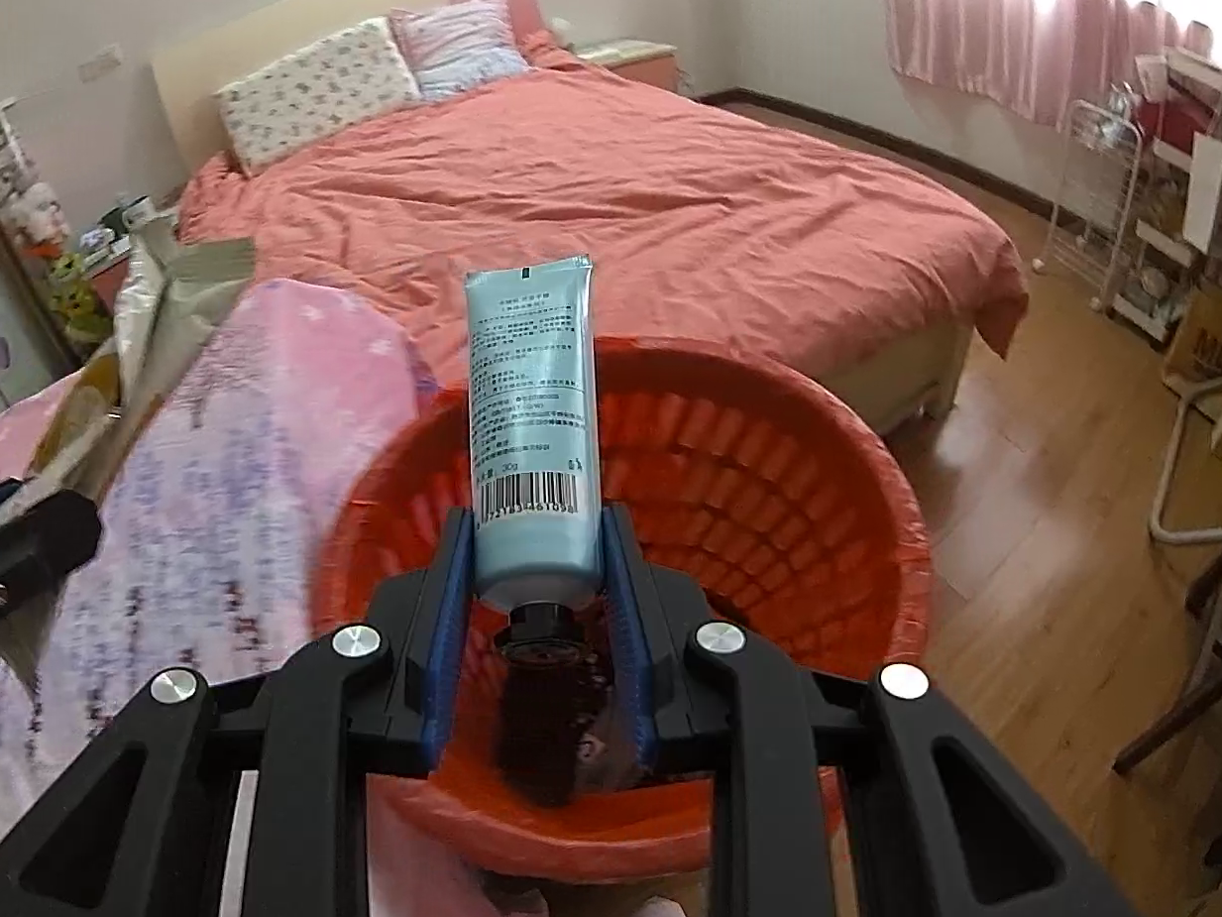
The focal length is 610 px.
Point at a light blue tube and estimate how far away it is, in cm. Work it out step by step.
Pixel: (532, 361)
Endpoints: (471, 436), (597, 431)
Span in pixels = sqrt((597 - 471)^2 + (436 - 431)^2) = 126 px
Real span: about 2.5 cm
Depth = focal length * real span / span in pixels = 610 * 2.5 / 126 = 12.1 cm
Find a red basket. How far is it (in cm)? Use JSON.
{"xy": [752, 487], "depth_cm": 33.9}
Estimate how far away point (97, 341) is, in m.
1.879
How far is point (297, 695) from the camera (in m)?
0.063
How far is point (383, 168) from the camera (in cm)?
149.9
